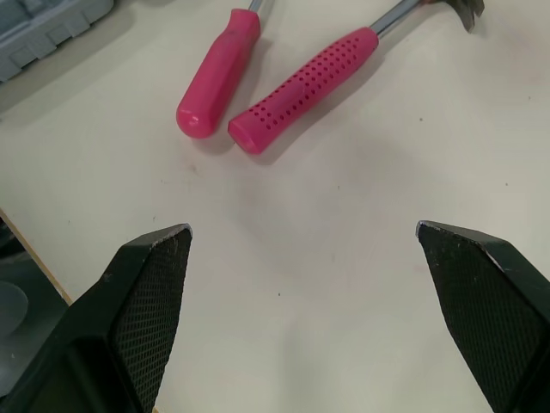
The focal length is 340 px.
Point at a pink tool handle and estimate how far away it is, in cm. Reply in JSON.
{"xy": [203, 105], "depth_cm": 16.9}
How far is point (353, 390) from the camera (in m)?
0.129
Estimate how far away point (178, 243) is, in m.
0.091
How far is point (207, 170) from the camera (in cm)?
17.3
